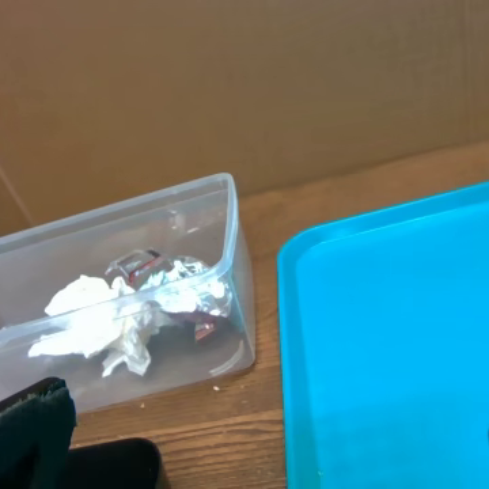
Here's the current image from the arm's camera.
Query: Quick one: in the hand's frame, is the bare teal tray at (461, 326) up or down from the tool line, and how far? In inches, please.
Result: 4.7 inches down
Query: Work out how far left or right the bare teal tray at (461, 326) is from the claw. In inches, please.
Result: 5.0 inches to the right
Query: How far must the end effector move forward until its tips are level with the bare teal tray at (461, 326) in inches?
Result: 7.4 inches
